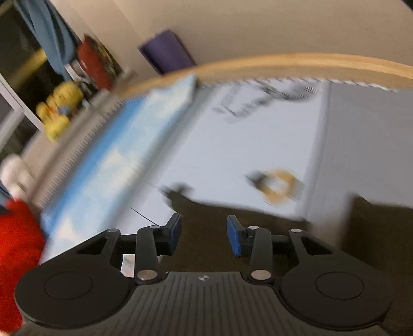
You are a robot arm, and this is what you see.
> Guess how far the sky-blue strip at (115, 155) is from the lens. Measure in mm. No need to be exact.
599mm
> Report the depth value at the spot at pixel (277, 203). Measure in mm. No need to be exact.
252mm
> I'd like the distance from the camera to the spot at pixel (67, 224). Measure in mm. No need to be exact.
509mm
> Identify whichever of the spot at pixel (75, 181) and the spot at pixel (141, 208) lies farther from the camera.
The spot at pixel (75, 181)
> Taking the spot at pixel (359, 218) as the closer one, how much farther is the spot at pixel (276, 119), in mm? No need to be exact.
166mm
